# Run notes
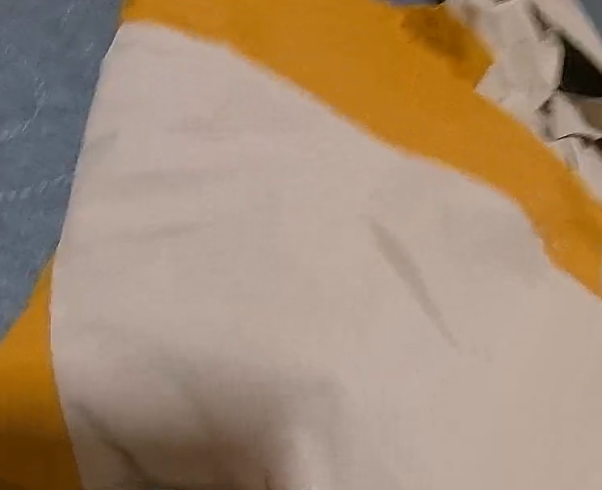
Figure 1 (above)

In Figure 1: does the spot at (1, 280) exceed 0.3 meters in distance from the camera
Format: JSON {"value": false}
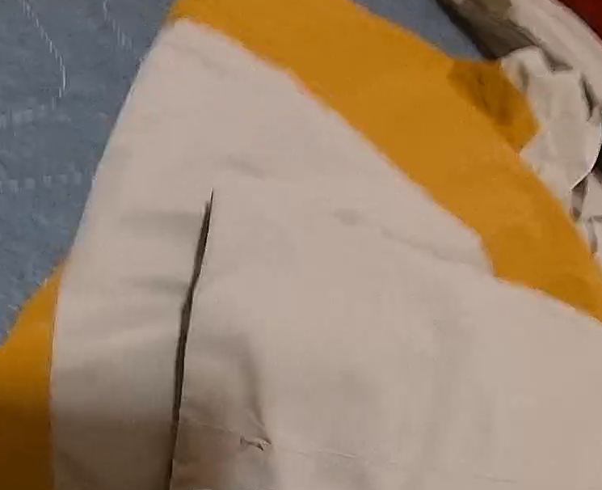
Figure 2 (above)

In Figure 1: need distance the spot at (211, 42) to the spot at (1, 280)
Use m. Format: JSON {"value_m": 0.132}
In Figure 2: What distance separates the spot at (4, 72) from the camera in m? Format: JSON {"value_m": 0.168}
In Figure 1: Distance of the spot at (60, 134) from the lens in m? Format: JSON {"value_m": 0.183}
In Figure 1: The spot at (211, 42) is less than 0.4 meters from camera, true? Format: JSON {"value": true}
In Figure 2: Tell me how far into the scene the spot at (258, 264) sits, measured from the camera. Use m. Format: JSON {"value_m": 0.145}
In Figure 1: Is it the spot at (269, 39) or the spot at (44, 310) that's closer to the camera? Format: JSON {"value": "spot at (44, 310)"}
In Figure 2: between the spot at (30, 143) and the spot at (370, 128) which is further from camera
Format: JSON {"value": "spot at (370, 128)"}
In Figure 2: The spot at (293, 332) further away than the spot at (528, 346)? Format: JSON {"value": false}
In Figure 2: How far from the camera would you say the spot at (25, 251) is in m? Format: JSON {"value_m": 0.142}
